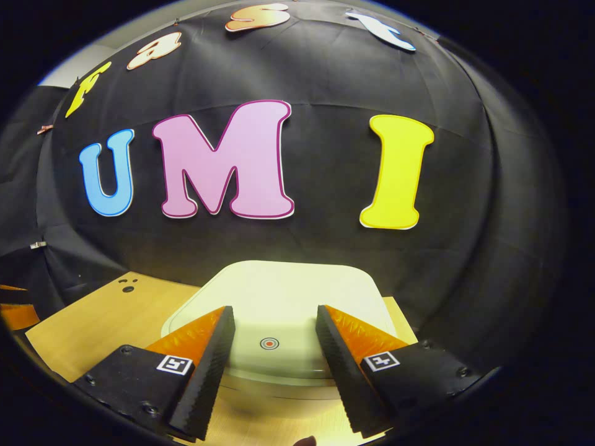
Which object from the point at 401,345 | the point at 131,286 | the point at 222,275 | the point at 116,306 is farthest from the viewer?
the point at 131,286

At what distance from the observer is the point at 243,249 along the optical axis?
48.7 cm

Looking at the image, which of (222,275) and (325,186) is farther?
(325,186)

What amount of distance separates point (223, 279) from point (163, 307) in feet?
1.55

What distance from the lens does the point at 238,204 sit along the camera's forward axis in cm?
42.7

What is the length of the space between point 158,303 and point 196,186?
469mm

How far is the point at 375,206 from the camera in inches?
16.19

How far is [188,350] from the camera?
72 mm

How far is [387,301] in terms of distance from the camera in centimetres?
56.9

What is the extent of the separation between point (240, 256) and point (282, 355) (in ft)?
1.34

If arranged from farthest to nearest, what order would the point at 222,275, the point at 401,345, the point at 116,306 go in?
the point at 116,306 > the point at 222,275 > the point at 401,345

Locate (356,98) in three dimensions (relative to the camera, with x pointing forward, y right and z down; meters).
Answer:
(0.323, 0.132, -0.293)

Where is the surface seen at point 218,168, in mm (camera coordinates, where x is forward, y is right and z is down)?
(394, -168, -136)

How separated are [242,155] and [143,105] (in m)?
0.37

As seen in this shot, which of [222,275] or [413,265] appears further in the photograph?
[413,265]

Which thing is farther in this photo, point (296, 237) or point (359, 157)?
point (296, 237)

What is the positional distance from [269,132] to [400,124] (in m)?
0.28

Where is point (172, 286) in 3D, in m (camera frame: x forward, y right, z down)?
(0.608, -0.464, 0.273)

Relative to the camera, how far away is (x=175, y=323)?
5.08 inches

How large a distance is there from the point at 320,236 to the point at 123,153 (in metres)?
0.60

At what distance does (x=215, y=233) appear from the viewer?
468 mm

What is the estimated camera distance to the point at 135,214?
453mm

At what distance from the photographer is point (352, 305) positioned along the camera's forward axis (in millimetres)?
186
